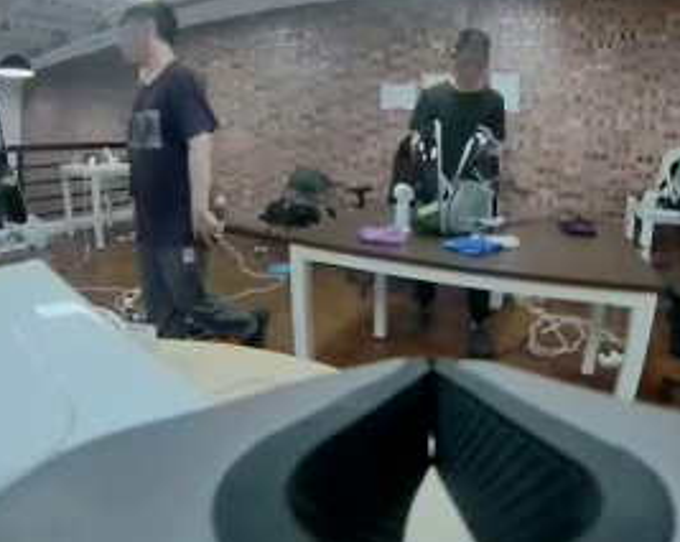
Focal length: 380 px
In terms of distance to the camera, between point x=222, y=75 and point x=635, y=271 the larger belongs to point x=222, y=75.
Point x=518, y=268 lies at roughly 1.0 m from the camera.
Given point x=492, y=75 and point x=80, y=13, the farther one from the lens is point x=80, y=13.
